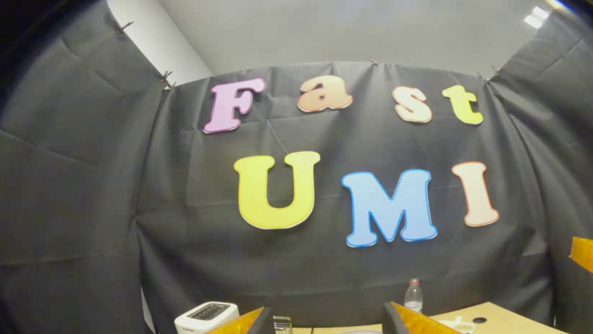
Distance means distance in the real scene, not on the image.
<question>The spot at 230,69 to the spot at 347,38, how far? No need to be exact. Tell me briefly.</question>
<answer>60 inches</answer>
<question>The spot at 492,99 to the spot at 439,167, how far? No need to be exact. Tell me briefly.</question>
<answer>30 inches</answer>
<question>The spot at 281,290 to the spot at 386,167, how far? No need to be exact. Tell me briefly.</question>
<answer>29 inches</answer>
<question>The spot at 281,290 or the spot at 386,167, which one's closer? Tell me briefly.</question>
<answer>The spot at 281,290.</answer>
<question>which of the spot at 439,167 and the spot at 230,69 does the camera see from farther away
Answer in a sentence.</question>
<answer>The spot at 230,69 sits farther back.</answer>
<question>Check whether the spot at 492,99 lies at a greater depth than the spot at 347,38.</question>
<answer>No.</answer>
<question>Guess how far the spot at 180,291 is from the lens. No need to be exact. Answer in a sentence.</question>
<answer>It's roughly 31 inches from the lens.</answer>
